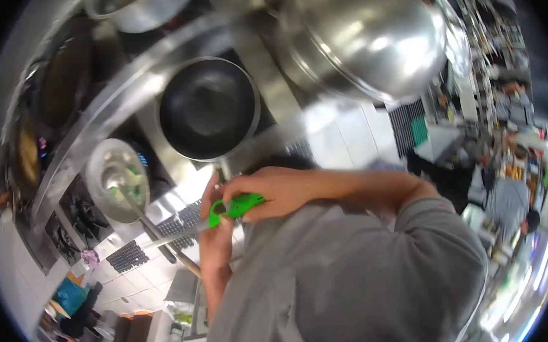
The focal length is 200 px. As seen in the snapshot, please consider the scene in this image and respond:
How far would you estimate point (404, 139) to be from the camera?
172.2cm

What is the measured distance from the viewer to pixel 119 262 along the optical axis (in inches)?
57.21

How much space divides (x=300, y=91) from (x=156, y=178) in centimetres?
57.6

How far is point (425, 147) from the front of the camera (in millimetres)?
1752

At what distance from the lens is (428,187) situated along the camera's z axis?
0.292m

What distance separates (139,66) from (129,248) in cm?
187.2

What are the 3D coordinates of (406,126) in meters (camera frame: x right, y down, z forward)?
(1.407, -0.472, 1.685)

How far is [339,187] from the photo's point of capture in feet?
1.084

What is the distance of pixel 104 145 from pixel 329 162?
165.9 cm

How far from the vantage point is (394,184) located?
304 mm

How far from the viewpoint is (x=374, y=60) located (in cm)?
32.0

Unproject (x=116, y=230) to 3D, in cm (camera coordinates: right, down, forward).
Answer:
(-68.6, 25.9, 61.0)

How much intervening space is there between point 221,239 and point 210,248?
32 millimetres

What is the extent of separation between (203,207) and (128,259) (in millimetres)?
2009

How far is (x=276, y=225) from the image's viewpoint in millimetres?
354

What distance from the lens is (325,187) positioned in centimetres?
33.5

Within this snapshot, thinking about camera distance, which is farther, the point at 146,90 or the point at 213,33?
the point at 213,33

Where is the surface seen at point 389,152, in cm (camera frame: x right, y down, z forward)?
(115.2, -19.0, 168.9)

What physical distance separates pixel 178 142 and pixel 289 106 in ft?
1.186
